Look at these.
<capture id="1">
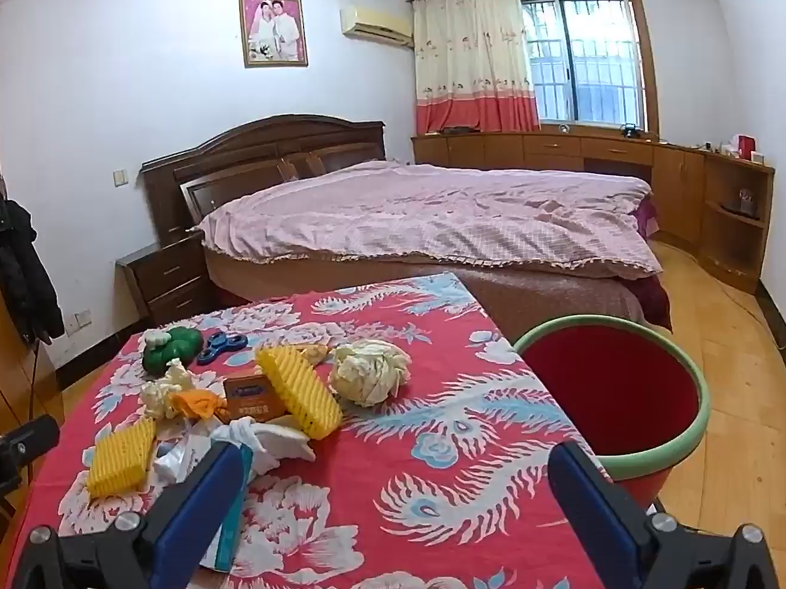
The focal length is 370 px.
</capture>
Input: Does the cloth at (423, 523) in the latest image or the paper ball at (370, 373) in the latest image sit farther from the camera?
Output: The paper ball, I'd say.
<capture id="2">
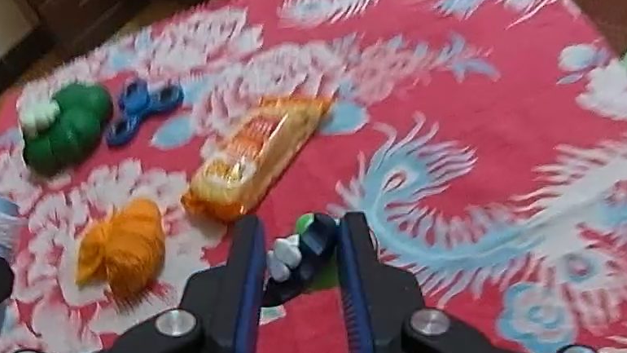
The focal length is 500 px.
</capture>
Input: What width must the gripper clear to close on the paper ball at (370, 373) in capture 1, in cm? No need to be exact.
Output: About 7 centimeters, judging by the image.
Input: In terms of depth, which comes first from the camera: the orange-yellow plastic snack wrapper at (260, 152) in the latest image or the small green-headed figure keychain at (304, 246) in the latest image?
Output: The small green-headed figure keychain sits closer.
